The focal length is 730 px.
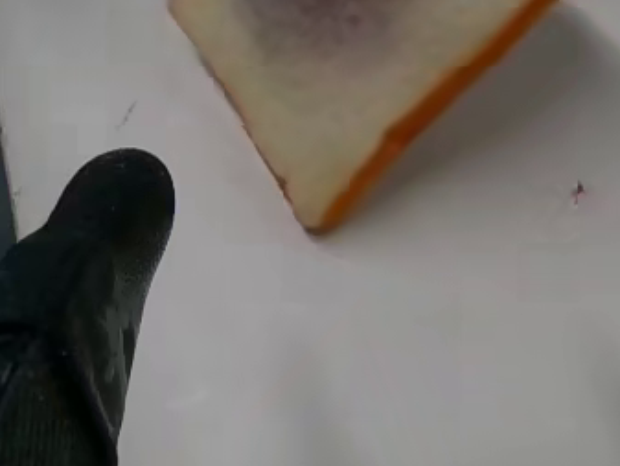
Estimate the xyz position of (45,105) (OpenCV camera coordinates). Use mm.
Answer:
(-95, -46, 261)

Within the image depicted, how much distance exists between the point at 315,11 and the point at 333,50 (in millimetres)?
15

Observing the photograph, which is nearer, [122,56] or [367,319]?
[367,319]

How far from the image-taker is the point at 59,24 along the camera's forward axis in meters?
0.28

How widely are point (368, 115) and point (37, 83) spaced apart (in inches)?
5.25

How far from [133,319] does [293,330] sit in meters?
0.12

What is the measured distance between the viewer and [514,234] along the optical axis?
0.694ft

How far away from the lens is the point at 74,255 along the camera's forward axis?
76 mm

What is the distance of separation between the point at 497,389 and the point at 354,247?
0.06 m

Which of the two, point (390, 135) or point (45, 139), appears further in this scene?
point (45, 139)

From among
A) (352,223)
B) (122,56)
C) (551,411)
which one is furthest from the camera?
(122,56)

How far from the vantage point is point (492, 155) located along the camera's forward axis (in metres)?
0.23

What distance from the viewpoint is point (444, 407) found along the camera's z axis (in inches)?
7.45

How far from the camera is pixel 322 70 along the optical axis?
0.715 ft

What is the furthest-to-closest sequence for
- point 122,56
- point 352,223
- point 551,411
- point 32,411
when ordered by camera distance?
point 122,56, point 352,223, point 551,411, point 32,411

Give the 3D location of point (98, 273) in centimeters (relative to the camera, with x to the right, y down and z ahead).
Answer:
(-2.2, 0.4, 7.7)

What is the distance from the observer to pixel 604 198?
0.21 metres

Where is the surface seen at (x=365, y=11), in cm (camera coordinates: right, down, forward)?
(1.7, -6.6, 21.1)

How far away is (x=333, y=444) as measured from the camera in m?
0.19

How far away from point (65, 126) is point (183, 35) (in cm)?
5.6

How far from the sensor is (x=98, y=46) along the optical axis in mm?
274

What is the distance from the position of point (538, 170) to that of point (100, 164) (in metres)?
0.16

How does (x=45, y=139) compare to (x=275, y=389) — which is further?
(x=45, y=139)
